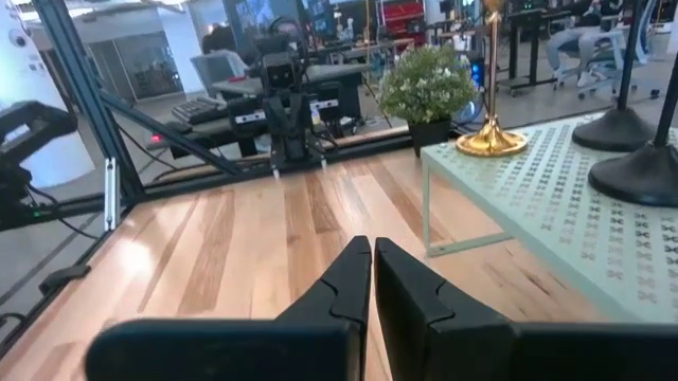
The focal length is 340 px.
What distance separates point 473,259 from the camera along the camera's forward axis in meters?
0.393

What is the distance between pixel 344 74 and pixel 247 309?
3.129 feet

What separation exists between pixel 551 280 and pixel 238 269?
0.359 metres

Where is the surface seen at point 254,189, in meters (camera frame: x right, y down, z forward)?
(-0.168, -0.004, 0.690)

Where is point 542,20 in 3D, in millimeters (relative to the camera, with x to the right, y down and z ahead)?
(2321, -1952, 3887)

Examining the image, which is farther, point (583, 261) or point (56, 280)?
point (56, 280)

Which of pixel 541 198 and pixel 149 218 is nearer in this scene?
pixel 541 198

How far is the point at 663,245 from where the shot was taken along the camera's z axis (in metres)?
0.179

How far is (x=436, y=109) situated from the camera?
606mm

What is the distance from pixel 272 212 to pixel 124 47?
171.93 inches

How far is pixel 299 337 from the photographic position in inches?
1.34

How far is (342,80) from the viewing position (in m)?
1.164

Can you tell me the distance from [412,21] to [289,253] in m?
4.655

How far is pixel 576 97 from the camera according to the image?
141.39 inches

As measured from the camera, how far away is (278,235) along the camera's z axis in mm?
513

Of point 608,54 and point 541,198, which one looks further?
point 608,54

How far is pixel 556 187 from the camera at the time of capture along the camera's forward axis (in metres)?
0.249

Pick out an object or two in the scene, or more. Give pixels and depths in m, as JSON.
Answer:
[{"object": "black holder", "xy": [641, 174], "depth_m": 0.219}]
